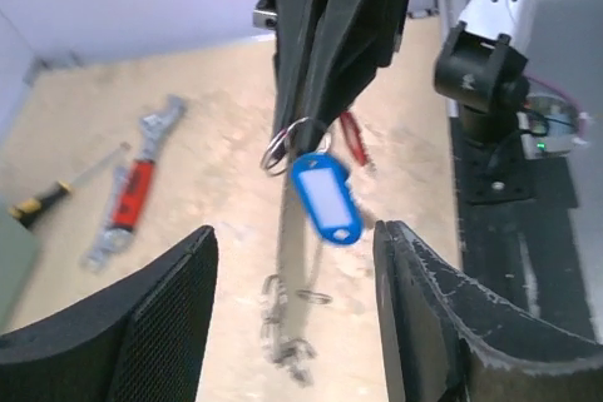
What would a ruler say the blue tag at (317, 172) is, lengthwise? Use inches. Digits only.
1.6
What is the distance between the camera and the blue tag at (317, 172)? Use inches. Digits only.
8.7
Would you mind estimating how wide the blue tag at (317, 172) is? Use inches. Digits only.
0.8
